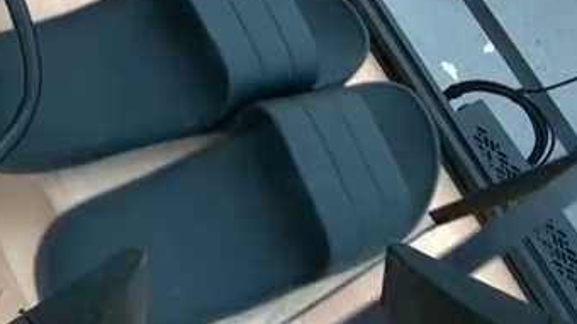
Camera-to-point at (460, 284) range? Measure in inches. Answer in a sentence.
The estimated depth of the point at (460, 284) from the camera is 3.5 inches.

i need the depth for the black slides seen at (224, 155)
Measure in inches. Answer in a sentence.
The camera sees the black slides seen at (224, 155) at a depth of 11.5 inches.

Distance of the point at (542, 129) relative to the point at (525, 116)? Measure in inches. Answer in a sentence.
The real-world distance between the point at (525, 116) and the point at (542, 129) is approximately 2.3 inches.

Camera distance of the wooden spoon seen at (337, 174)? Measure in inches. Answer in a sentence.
The camera can't see the wooden spoon from here.

